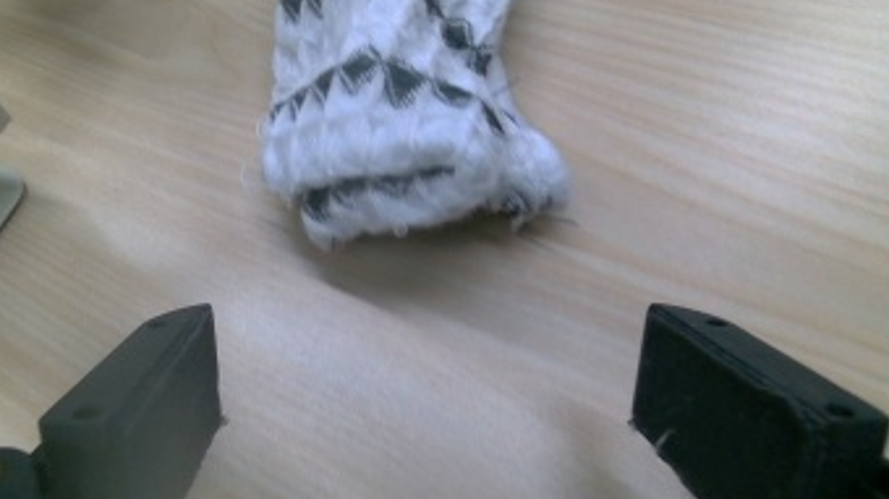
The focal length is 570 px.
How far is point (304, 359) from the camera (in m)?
0.133
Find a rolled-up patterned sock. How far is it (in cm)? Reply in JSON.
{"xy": [406, 108], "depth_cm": 12.4}
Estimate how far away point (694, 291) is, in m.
0.135
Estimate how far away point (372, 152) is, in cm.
12.3
